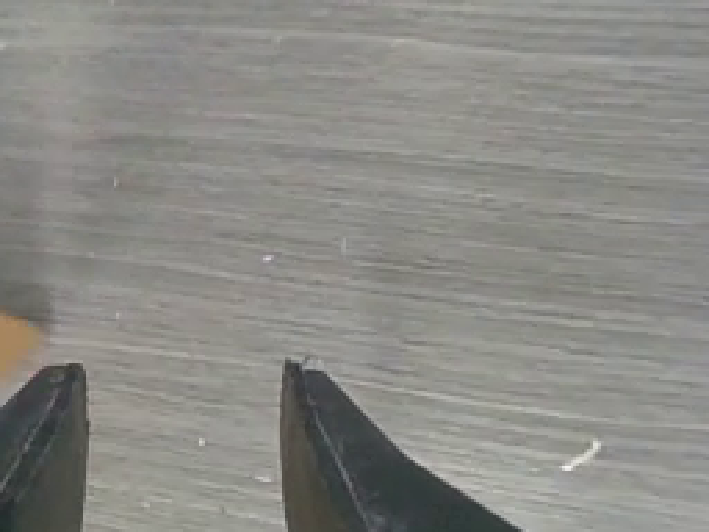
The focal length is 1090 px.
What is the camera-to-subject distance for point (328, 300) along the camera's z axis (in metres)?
0.316

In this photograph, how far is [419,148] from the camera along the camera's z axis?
12.31 inches

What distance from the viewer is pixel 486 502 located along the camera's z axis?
30.8 centimetres

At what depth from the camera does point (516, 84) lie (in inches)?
12.15

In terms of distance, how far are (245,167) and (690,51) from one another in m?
0.125

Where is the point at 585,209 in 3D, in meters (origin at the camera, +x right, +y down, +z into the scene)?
(0.061, -0.015, 0.305)

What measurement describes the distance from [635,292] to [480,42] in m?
0.080

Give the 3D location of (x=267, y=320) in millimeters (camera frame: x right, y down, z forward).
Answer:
(-26, 16, 319)

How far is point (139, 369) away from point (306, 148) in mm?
83

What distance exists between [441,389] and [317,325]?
39 mm

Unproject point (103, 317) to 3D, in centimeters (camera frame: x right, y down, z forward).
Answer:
(-7.7, 1.6, 32.8)

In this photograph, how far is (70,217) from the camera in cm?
33.1

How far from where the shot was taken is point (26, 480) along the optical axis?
99 mm

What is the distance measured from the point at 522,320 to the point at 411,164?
0.053 m

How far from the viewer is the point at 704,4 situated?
11.84 inches

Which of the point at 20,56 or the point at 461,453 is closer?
the point at 461,453

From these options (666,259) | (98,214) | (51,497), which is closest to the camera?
(51,497)

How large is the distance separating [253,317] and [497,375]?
71 mm

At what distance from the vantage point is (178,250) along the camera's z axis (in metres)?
0.324

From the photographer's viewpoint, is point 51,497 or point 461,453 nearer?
point 51,497

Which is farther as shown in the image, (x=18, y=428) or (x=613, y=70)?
(x=613, y=70)

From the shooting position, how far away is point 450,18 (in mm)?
312

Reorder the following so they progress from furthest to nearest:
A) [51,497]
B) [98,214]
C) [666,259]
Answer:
1. [98,214]
2. [666,259]
3. [51,497]
